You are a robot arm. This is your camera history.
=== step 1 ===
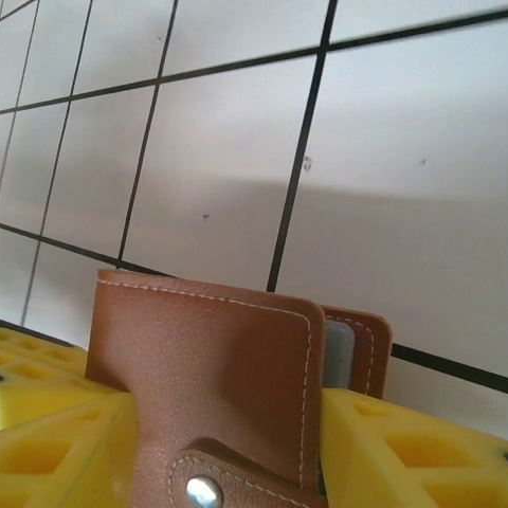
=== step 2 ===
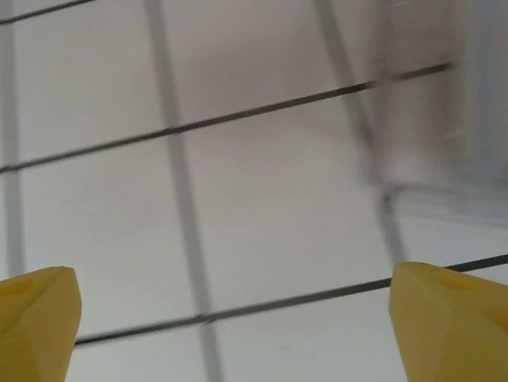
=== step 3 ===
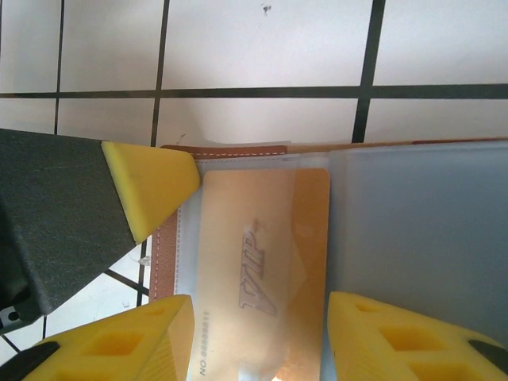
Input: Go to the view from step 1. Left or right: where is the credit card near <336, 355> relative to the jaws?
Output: Right.
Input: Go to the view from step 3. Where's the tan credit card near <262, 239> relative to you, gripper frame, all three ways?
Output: 0.1 cm to the right, 0.8 cm up, 2.5 cm forward.
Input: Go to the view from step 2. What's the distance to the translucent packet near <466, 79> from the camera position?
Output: About 23.1 cm.
